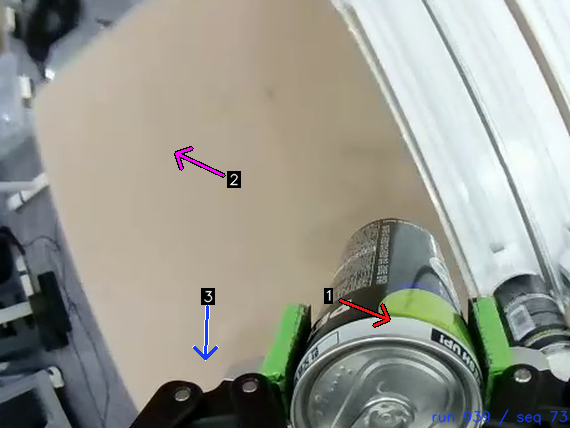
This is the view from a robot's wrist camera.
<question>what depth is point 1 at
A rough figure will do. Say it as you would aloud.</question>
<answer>Eleven centimetres</answer>
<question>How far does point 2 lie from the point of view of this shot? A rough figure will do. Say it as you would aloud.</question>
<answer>Fifty-two centimetres</answer>
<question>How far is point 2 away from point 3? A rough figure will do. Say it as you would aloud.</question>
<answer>Twenty-five centimetres</answer>
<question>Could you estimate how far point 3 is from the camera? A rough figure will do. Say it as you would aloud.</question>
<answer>Fifty-four centimetres</answer>
